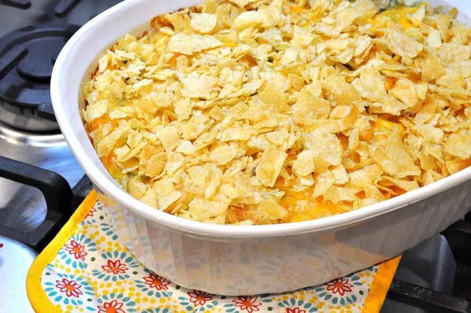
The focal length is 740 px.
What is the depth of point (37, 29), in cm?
56.7
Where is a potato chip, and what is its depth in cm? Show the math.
Location: (191, 43)
Edge pixels: (166, 44), (222, 42)
Size in the image = √((222 − 166)² + (44 − 42)²) = 56 px
Actual size ≈ 3.5 cm
Depth = focal length × actual size ÷ size in the image = 740 × 3.5 ÷ 56 = 46.2 cm
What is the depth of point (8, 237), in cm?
45.0
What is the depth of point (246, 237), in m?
0.36
